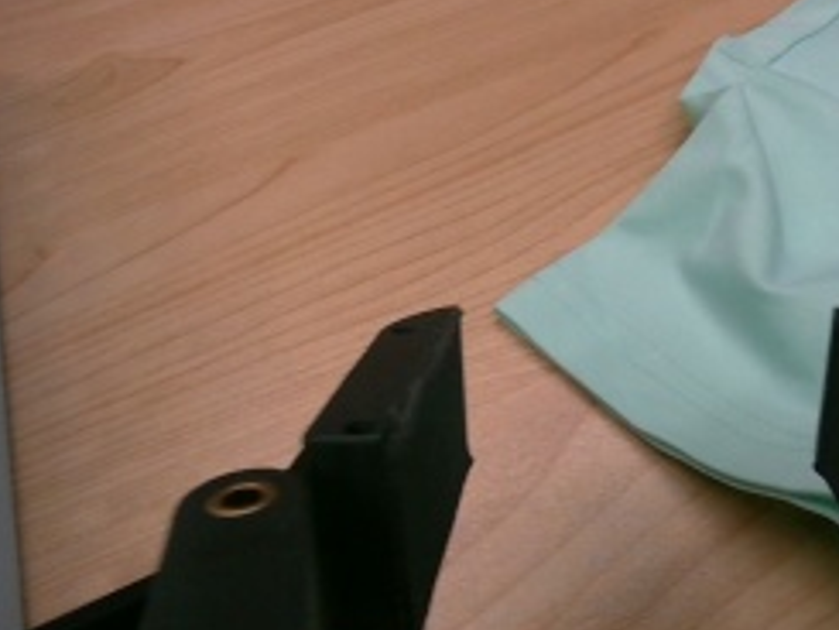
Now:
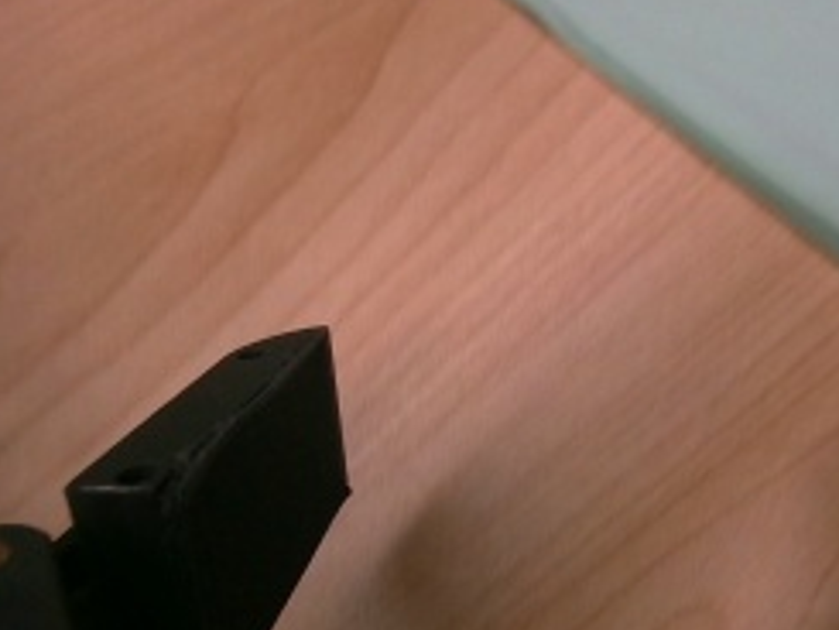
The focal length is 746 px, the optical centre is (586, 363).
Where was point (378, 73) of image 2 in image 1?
[558, 455]
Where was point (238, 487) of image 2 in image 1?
on the gripper
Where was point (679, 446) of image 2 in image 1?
out of view
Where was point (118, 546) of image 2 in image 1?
on the gripper
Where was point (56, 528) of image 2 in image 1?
on the gripper
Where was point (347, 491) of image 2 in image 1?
on the gripper
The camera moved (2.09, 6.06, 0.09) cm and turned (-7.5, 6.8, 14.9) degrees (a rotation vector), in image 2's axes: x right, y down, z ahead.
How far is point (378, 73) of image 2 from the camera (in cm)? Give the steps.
In image 1: (558, 455)
Lens distortion: small
With the camera's turn undone = (558, 455) rotated by (7.5, -6.8, -14.9) degrees = (482, 374)
Shift in y = 374 − 73 = 301 px
Pixels from centre = 374 − 363 = 11 px
Depth = (focal length × move down − pixels from centre × move ahead) ÷ shift = (746 × 6.06 − 11 × 0.09) ÷ 301 = (4520.76 − 0.99) ÷ 301 = 4519.77 ÷ 301 = 15.0 cm
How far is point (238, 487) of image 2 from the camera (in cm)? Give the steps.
In image 1: it moves with the camera, so can't triangulate
Estimated depth ≈ 7.3 cm
